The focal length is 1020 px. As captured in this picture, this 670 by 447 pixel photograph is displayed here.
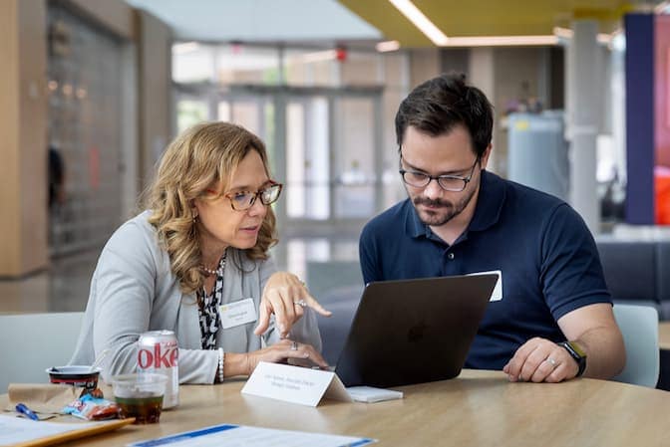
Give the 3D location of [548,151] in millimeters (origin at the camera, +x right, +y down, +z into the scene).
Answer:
(2713, -911, 12969)

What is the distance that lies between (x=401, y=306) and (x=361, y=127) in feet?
70.0

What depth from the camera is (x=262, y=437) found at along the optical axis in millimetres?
1819

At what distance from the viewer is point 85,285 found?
11.1m

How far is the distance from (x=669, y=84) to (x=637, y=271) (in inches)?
244

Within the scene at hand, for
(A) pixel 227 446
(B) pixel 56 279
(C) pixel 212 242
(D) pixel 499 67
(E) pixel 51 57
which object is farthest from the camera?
(D) pixel 499 67

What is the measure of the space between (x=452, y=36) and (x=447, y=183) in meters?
15.1

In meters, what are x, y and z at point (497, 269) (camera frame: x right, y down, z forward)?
(0.45, 0.13, 2.84)

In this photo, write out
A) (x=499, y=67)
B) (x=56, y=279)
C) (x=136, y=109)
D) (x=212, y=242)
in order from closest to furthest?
(x=212, y=242)
(x=56, y=279)
(x=136, y=109)
(x=499, y=67)

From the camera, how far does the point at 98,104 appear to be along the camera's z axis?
17047 millimetres

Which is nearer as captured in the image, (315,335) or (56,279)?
(315,335)

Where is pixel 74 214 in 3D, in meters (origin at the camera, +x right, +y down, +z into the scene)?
(-3.97, -0.14, 15.55)

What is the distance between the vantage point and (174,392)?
2.10 m

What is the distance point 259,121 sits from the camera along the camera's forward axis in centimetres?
2209

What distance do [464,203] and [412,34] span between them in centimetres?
1448

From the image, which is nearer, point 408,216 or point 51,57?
point 408,216

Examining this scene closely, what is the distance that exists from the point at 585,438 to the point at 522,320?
0.99 m

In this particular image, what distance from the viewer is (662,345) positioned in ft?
11.9

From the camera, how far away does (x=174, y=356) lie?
210 centimetres

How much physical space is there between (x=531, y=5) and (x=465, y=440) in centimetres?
1296

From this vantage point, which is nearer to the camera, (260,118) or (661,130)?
(661,130)

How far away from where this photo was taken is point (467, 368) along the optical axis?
271cm

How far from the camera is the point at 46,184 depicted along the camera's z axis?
1353 cm
